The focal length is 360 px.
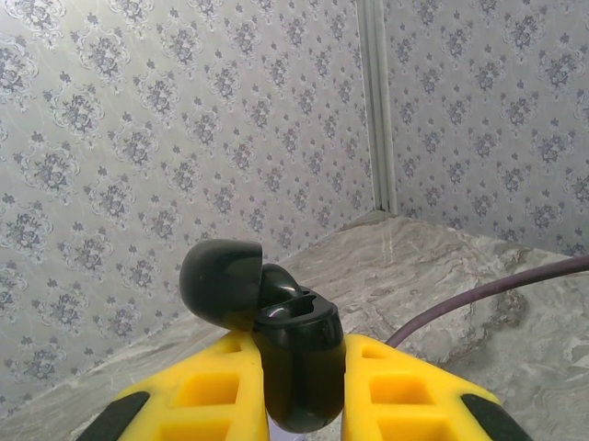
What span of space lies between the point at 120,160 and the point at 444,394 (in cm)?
57.2

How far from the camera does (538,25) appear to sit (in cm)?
57.6

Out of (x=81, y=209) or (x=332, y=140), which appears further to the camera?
(x=332, y=140)

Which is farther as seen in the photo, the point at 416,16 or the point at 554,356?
the point at 416,16

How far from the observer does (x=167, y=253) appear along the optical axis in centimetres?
61.3

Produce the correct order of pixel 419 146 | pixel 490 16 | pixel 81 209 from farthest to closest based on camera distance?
pixel 419 146 → pixel 490 16 → pixel 81 209

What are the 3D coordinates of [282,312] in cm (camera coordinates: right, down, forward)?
(-0.4, 2.2, 8.8)

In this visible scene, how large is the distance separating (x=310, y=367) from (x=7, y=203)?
1.789 feet

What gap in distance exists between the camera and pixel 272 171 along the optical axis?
720 millimetres

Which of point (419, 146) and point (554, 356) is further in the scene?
point (419, 146)

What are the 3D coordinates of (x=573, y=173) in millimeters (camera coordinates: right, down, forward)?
(473, -83, 615)

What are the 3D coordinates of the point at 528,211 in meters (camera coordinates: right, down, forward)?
(0.447, -0.018, 0.696)

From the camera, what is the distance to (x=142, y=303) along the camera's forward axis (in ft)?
1.97

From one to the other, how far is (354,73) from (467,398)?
0.84 metres

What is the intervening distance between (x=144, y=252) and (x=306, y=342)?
0.57m

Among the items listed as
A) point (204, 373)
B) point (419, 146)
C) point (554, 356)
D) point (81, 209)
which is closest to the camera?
point (204, 373)

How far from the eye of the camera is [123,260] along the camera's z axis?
0.57m

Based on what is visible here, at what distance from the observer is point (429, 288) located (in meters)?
0.59

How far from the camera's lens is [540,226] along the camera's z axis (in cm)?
68.8

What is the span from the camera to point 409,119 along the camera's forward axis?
0.82 meters

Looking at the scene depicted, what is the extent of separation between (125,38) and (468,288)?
2.100ft

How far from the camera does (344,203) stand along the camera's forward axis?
875 mm

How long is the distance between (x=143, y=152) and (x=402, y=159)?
58.7 centimetres
